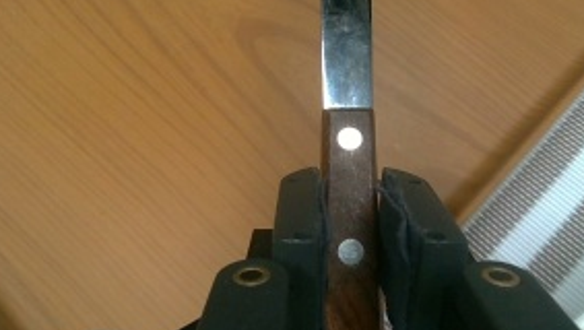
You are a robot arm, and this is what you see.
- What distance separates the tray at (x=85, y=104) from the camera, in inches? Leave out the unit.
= 7.3
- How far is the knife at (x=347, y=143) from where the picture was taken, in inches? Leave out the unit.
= 3.9
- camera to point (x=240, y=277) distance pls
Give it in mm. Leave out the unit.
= 72
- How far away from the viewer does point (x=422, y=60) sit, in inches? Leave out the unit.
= 6.8
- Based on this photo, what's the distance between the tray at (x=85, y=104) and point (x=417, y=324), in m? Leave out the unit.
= 0.159
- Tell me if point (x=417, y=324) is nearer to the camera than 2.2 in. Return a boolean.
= False
